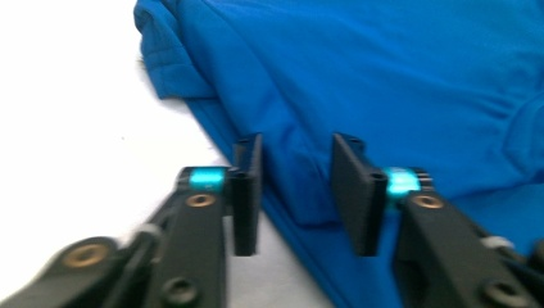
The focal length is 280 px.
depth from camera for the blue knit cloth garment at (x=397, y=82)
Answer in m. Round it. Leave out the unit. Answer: 0.18
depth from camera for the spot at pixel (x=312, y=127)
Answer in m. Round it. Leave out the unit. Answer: 0.14
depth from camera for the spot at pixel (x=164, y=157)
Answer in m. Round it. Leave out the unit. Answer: 0.11
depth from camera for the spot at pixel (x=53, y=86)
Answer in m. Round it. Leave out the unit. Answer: 0.12
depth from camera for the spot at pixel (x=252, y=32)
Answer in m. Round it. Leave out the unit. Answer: 0.15
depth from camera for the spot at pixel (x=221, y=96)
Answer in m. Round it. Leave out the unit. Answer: 0.13
